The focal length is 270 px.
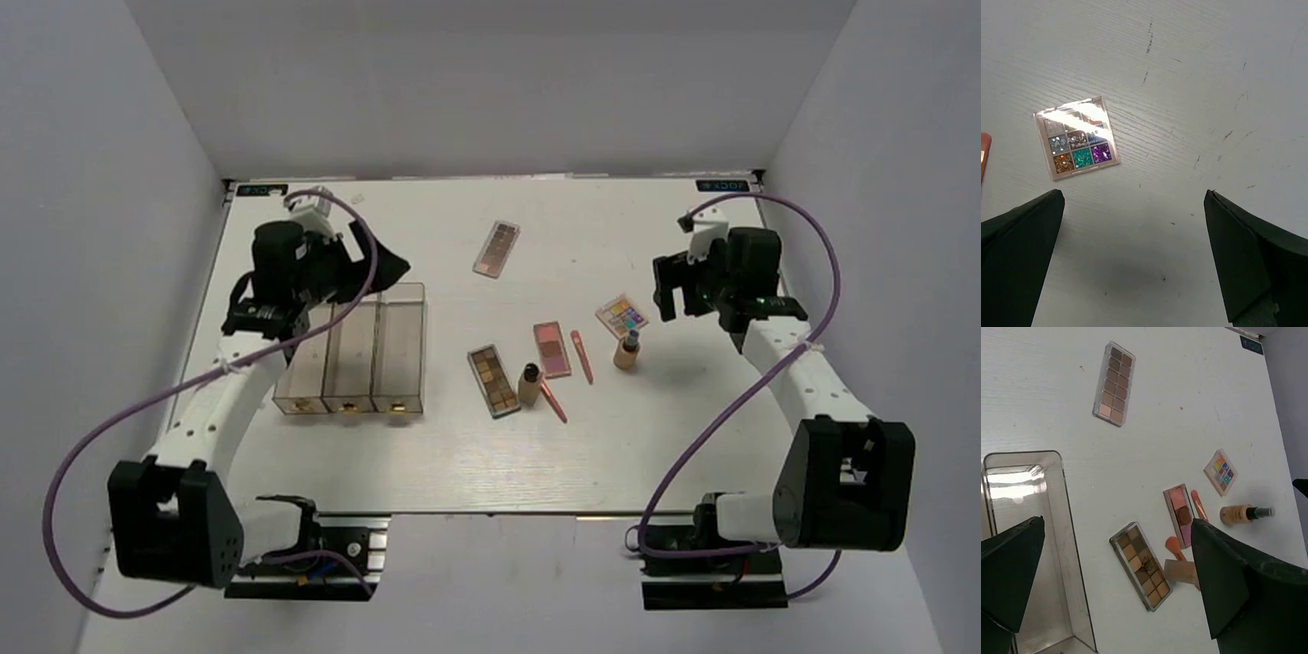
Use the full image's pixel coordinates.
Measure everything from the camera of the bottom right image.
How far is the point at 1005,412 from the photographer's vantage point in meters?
0.314

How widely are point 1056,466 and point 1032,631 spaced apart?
7.60 inches

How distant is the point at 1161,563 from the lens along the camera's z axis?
43.2cm

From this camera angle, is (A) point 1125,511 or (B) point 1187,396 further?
(B) point 1187,396

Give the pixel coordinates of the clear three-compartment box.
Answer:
(1059, 552)

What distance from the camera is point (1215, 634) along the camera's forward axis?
0.110m

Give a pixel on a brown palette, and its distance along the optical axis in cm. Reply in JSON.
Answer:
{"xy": [1112, 383], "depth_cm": 41.9}

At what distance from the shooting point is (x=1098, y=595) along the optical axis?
356mm

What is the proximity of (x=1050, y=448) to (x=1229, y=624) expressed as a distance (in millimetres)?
308

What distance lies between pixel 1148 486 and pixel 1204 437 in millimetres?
185

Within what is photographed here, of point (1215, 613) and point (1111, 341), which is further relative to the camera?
point (1111, 341)

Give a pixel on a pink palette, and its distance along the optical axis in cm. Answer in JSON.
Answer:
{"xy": [1179, 515], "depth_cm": 46.2}

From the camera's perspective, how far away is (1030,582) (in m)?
0.127

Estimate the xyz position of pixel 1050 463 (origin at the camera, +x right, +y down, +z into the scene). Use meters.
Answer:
(-0.110, -0.032, 0.307)

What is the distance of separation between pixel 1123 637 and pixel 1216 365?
57.4cm

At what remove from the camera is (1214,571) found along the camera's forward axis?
0.366 feet

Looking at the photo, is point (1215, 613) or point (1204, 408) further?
point (1204, 408)

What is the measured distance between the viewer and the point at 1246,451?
0.634 meters

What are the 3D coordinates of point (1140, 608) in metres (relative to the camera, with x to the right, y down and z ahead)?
(-0.007, 0.175, 0.393)

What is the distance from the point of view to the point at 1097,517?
372 mm

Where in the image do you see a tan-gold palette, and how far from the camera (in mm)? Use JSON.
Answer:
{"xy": [1141, 565], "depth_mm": 401}
